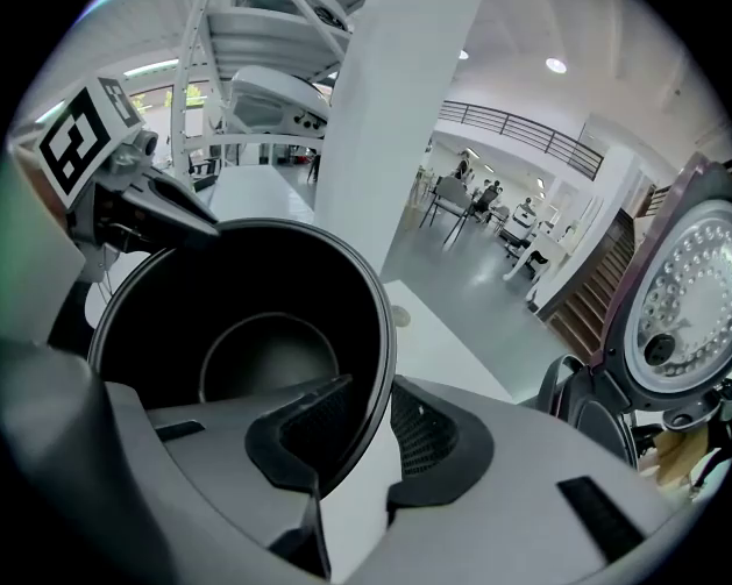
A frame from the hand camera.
Question: Which has more distance from the camera: the point at column 453, row 307 or the point at column 296, row 211?
Answer: point at column 453, row 307

Question: For this image, determine the depth of the point at column 498, row 340. Give it in feet. Digits only.
Answer: 4.0

Question: Please compute the straight-line distance between the point at column 524, row 193 and the point at column 498, row 340. Give it in feet. Digits only.
Answer: 15.4

